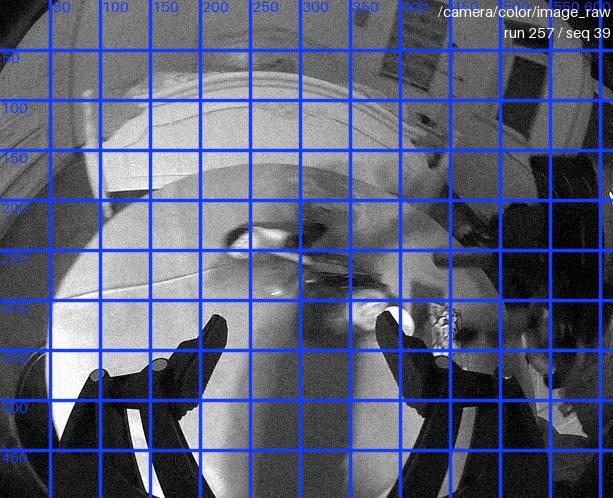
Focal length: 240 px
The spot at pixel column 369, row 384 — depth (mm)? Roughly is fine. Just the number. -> 160
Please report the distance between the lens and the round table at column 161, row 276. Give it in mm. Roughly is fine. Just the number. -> 191
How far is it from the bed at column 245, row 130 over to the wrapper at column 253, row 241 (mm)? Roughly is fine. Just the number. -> 800
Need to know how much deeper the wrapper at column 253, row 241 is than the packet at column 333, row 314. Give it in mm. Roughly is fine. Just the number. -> 45
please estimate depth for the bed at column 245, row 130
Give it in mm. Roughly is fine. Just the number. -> 833
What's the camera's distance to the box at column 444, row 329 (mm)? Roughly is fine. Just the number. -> 165
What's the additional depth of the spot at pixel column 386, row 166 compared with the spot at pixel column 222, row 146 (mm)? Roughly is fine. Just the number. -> 205
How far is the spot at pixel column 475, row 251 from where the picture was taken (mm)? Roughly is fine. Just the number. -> 155
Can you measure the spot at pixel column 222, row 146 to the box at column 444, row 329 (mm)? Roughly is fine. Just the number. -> 976
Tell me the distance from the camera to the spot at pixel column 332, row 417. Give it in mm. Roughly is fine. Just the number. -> 138
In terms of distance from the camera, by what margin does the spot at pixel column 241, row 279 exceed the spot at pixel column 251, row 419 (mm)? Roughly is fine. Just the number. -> 83
